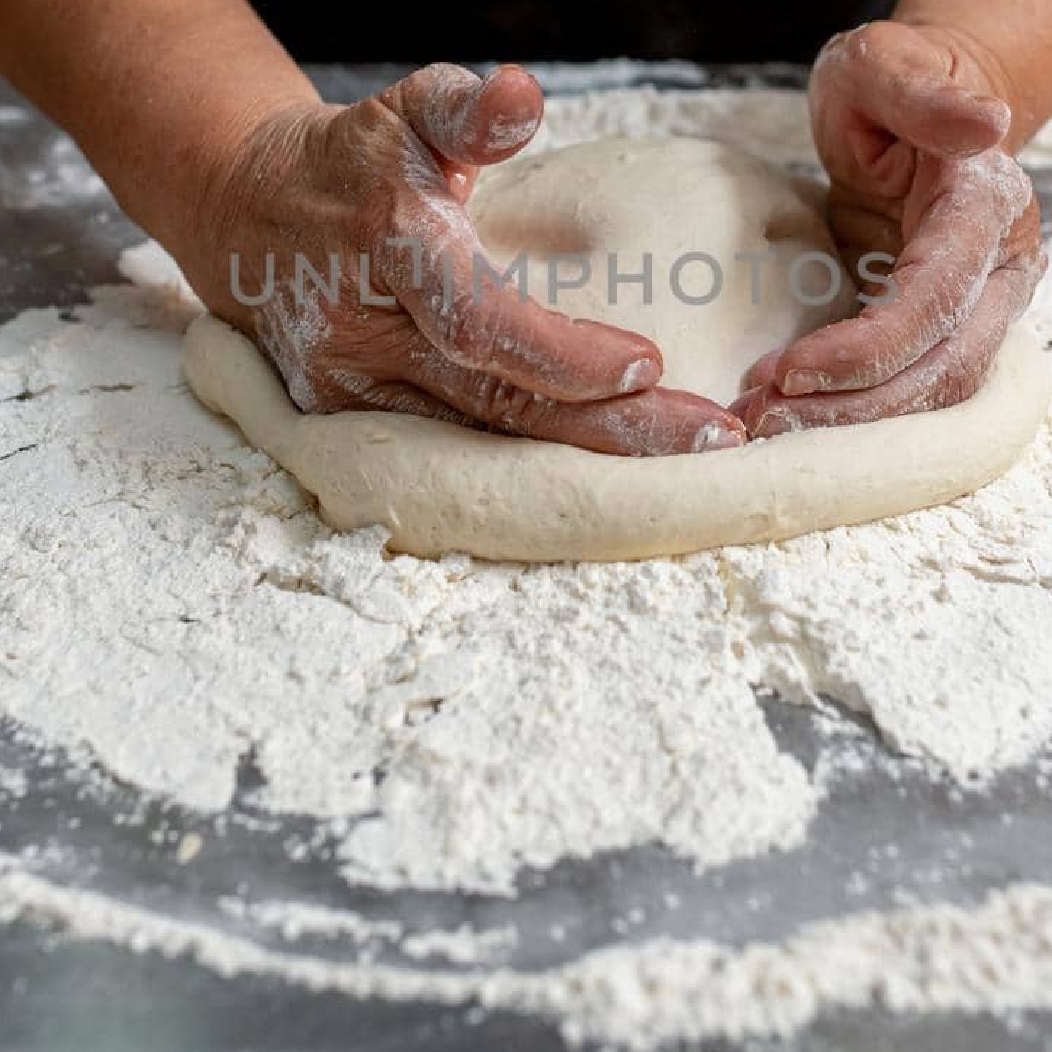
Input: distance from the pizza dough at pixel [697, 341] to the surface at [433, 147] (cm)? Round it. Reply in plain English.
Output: The surface at [433, 147] lies at a distance from the pizza dough at pixel [697, 341] of about 14 centimetres.
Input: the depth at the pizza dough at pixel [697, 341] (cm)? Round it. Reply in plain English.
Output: The pizza dough at pixel [697, 341] lies at roughly 99 centimetres from the camera.
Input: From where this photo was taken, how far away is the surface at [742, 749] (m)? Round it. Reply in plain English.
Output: From the viewpoint of this photo, the surface at [742, 749] is 0.82 metres away.
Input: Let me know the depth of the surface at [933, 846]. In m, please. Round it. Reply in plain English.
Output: The range from the camera to the surface at [933, 846] is 0.79 metres.
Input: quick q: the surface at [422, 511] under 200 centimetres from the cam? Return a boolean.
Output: true
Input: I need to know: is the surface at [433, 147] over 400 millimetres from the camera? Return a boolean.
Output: true
